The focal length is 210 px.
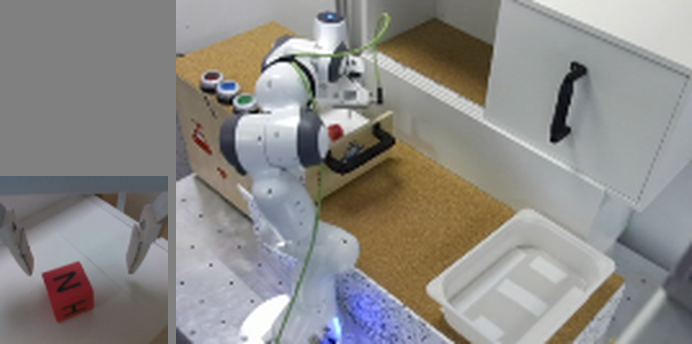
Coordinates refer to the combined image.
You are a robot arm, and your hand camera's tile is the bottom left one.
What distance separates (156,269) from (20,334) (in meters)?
0.143

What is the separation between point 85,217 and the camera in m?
0.268

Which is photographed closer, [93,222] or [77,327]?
[77,327]

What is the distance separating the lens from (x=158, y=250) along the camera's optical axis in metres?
0.228

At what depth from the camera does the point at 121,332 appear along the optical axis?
0.587 feet

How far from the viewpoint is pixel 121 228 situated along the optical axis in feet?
0.819

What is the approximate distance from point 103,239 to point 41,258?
0.074 metres

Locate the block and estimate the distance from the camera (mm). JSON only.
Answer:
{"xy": [72, 293], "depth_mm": 155}

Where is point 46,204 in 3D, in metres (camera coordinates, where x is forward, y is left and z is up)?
(0.278, 0.051, 0.073)

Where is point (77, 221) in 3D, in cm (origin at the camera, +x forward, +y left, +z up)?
(26.3, 1.1, 4.9)

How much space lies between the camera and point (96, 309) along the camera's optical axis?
192 mm

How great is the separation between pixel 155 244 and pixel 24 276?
143 mm

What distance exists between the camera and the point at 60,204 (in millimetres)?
286

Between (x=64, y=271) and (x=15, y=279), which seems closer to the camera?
(x=64, y=271)

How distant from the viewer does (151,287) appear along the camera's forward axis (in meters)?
0.204

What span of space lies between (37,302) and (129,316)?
0.281ft

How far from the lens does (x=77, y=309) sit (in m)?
0.173
